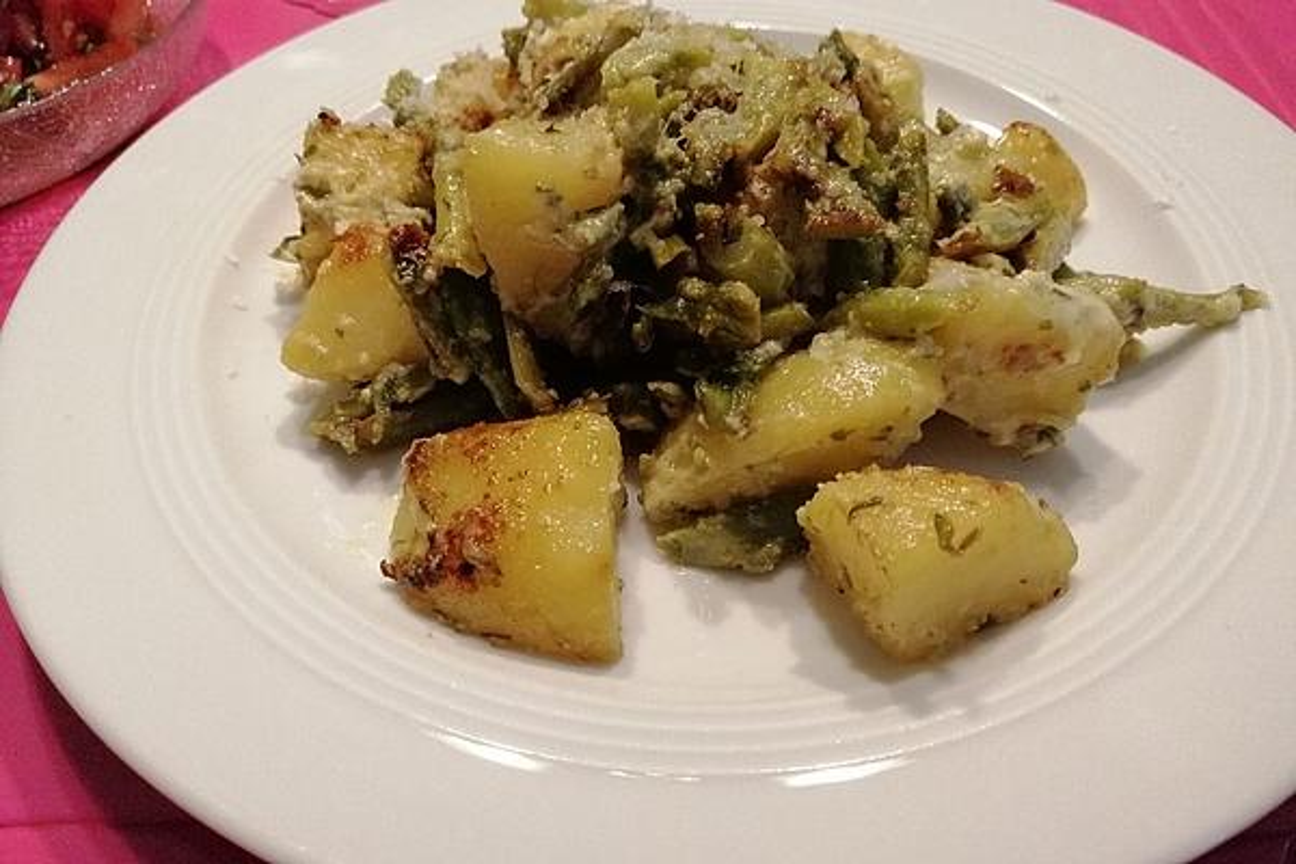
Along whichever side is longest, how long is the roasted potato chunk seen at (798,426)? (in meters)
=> It measures roughly 0.052 m.
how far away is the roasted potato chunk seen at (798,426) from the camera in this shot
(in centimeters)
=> Its depth is about 32.0 cm.
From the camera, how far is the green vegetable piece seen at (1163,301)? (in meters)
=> About 0.353 m from the camera.
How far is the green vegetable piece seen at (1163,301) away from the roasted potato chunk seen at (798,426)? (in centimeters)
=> About 7.8 cm.
